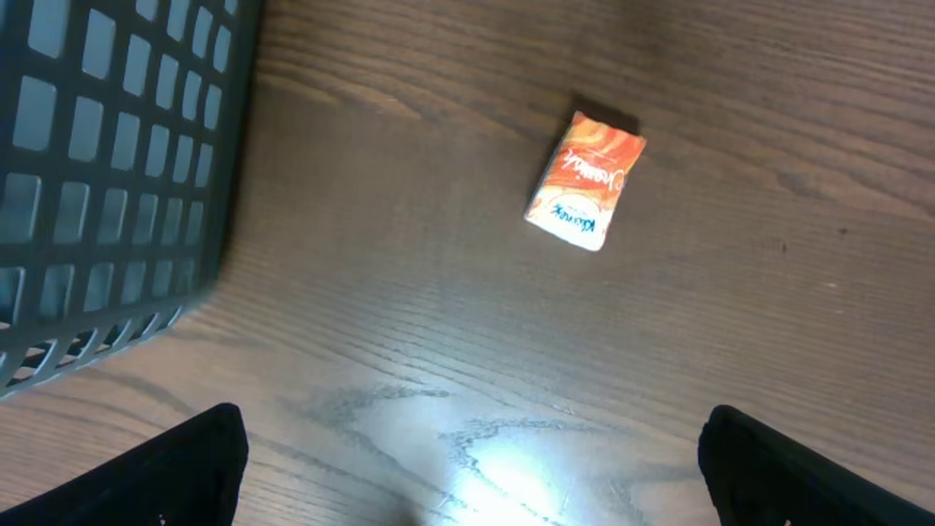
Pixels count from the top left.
Q: Give me the in-plane correction for aiming the gripper at the orange packet. Measure in inches. Round it.
A: 3 to the right / 0 up
Q: 5 inches forward along the gripper axis — would that still leave it short of the orange packet? True or false?
A: True
